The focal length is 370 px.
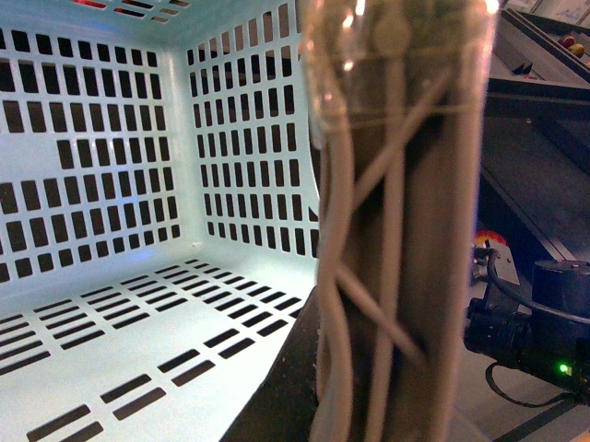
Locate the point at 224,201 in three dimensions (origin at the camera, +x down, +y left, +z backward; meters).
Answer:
(-0.023, 0.065, -0.341)

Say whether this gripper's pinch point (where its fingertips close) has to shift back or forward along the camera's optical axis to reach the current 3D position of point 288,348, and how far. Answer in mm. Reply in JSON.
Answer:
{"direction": "back", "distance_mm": 26}

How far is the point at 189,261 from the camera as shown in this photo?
346mm

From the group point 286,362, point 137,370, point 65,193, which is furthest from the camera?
point 65,193

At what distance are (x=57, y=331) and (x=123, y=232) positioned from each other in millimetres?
100

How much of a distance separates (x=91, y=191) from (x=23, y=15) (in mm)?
130

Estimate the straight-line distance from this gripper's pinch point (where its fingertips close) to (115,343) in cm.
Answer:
19.2

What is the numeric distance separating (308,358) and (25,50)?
0.307 metres

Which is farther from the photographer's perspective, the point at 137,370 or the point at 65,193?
the point at 65,193

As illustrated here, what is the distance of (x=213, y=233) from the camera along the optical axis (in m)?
0.358

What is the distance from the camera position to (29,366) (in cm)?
21.9

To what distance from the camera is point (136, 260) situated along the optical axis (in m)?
0.330

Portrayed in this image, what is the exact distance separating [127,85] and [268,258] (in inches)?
7.38

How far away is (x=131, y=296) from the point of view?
285 mm

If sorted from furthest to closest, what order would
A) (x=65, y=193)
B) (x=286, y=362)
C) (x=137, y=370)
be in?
(x=65, y=193) → (x=137, y=370) → (x=286, y=362)

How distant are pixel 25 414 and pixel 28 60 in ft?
0.763

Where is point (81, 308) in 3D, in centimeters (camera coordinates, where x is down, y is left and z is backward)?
(6.3, 16.3, -27.9)

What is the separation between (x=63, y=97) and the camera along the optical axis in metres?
0.275

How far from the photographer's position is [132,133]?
0.313 meters

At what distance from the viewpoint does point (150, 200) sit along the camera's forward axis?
342mm

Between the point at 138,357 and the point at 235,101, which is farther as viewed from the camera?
the point at 235,101

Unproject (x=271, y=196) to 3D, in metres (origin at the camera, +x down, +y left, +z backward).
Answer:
(-0.025, 0.020, -0.312)

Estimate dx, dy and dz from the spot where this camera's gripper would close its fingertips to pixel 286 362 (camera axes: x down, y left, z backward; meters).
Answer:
(0.006, 0.011, 0.029)

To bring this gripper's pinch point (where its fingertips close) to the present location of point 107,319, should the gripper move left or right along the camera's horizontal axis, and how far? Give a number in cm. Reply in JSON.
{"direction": "left", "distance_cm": 14.2}

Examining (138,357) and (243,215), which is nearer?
(138,357)

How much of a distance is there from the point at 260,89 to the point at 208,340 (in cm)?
19.2

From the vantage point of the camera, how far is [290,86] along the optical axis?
284 millimetres
